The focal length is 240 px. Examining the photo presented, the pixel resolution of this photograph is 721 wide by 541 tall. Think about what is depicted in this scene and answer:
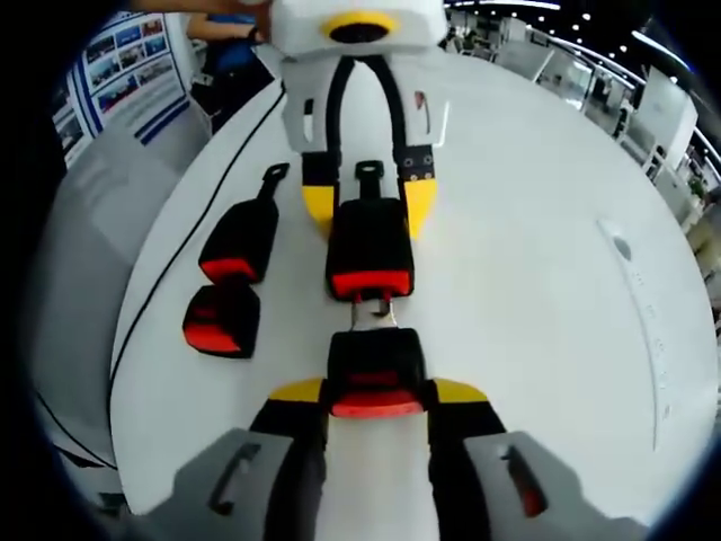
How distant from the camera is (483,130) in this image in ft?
0.908

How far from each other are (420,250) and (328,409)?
12.4 centimetres

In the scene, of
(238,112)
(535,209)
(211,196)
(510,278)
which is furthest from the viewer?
(238,112)

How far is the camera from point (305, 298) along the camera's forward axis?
0.519ft

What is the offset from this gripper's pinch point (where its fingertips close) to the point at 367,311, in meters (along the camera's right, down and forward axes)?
(-0.005, -0.040, 0.017)

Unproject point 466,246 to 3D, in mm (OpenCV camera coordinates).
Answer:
(75, -23, 172)

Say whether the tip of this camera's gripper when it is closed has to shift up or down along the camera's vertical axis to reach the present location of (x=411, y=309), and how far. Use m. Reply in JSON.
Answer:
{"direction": "up", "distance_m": 0.040}

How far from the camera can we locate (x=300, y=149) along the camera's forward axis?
0.126 metres

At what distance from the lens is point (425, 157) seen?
12.9 centimetres

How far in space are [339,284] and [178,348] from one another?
0.487 ft

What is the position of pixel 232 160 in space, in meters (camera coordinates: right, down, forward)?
(-0.196, -0.165, 0.270)

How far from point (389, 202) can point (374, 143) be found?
0.141 metres

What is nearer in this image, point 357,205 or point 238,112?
point 357,205

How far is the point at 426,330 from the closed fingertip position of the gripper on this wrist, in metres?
0.045

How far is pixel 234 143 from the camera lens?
1.004ft

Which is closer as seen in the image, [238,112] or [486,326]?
[486,326]

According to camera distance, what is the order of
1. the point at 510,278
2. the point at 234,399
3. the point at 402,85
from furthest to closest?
the point at 510,278 > the point at 234,399 > the point at 402,85

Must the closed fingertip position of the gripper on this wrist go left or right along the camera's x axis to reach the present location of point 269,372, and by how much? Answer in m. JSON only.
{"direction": "left", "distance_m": 0.068}

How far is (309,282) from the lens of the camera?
6.46 inches

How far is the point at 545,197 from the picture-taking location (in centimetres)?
20.1

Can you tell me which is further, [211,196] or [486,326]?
[211,196]

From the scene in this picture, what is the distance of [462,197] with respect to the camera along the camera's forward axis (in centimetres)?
19.9

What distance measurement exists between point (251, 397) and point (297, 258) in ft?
0.348

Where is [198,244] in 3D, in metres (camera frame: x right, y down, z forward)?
(-0.173, -0.033, 0.194)

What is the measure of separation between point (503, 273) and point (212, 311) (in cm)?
20.2

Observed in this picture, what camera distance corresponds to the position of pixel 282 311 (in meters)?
0.154

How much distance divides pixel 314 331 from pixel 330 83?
0.153 meters
